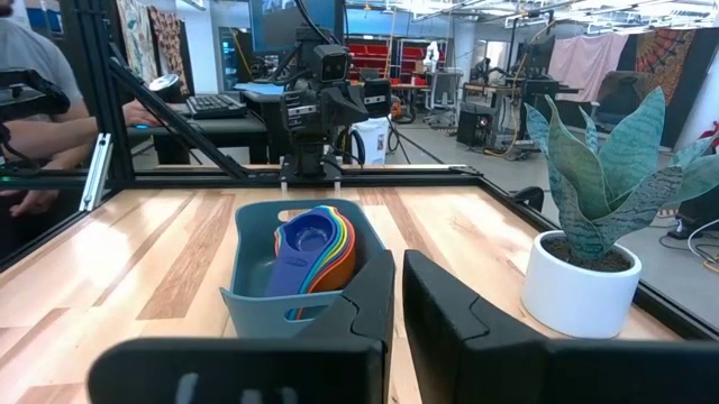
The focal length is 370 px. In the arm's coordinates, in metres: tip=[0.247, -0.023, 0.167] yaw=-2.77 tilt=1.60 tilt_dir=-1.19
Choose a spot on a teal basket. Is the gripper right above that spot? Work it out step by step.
Teal basket: at (258, 312)
Where the gripper would land: below the image
Error right in the image ~ -0.083 m
Error up in the image ~ 0.119 m
Image right, in the arm's axes = (cos(yaw), sin(yaw)) = (cos(-2.77), sin(-2.77)) = (-0.932, -0.363)
Image up, in the arm's axes = (-sin(yaw), cos(yaw)) = (0.363, -0.932)
Move = error right * image right + error up * image up = -0.083 * (-0.932, -0.363) + 0.119 * (0.363, -0.932) = (0.121, -0.081) m
Goal = tip + move = (0.247, -0.023) + (0.121, -0.081) = (0.368, -0.104) m
Distance to move = sqrt(0.121**2 + (-0.081)**2) = 0.146 m
Lined up (within 0.02 m)? 0.146 >= 0.02, so no
